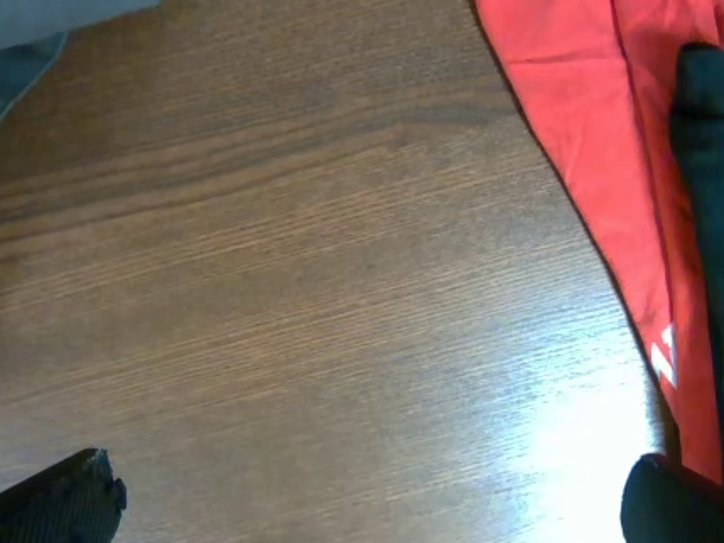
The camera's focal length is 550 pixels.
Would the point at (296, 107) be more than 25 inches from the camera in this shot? No
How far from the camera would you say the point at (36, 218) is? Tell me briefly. It's 10.6 inches away.
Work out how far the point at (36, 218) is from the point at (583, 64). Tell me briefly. The distance is about 10.8 inches.
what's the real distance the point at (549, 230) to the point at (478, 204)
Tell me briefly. About 1.6 inches apart.
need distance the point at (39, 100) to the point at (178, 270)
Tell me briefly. Around 4.0 inches.
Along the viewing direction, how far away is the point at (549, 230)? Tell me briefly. Maybe 11.1 inches.
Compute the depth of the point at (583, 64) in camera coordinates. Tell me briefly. I'd estimate 10.1 inches.
